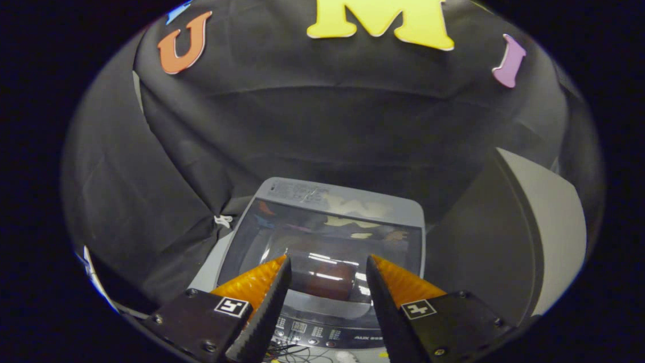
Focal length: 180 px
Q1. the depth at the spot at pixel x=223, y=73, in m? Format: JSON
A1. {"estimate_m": 0.326}

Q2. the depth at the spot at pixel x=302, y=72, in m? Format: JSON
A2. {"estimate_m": 0.329}

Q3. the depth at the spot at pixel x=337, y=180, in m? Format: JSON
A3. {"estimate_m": 0.558}

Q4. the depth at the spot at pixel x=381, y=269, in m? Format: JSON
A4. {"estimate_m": 0.123}

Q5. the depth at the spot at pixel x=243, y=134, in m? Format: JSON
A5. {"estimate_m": 0.466}

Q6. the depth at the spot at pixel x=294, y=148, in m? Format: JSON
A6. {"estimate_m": 0.486}

